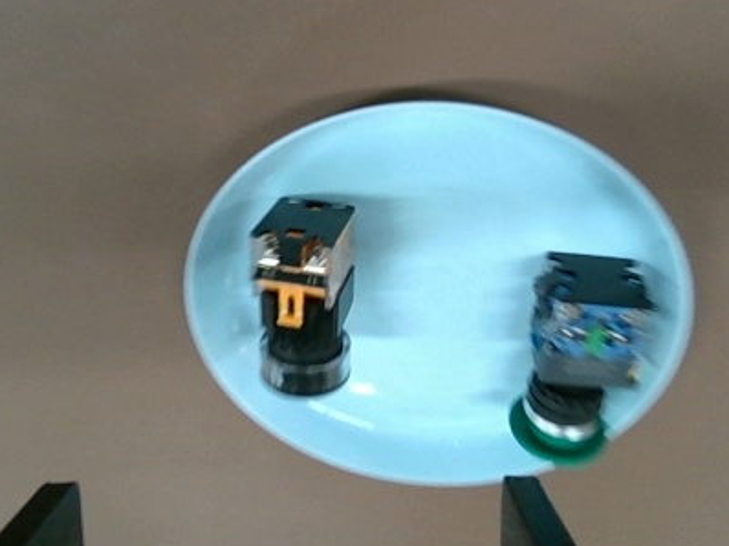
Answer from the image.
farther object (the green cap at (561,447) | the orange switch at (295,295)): the green cap
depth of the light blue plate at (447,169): 24.6 cm
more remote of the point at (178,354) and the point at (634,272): the point at (178,354)
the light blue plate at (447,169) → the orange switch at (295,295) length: 6.8 cm
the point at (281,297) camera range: 24.2 cm
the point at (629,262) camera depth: 25.9 cm
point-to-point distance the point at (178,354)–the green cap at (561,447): 16.8 cm
